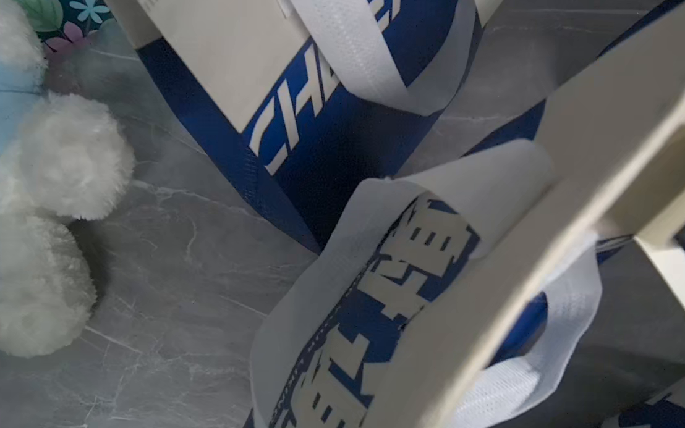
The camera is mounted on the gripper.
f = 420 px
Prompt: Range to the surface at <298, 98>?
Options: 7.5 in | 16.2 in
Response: 7.5 in

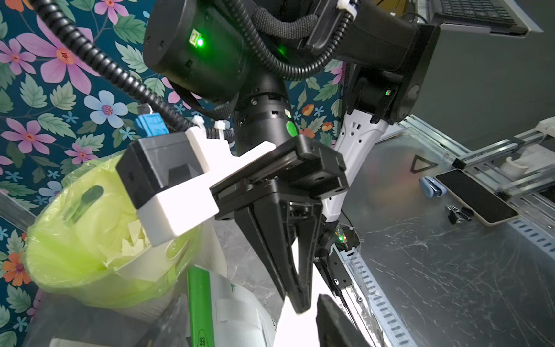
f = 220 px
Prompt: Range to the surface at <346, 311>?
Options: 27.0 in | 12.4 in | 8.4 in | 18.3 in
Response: 18.3 in

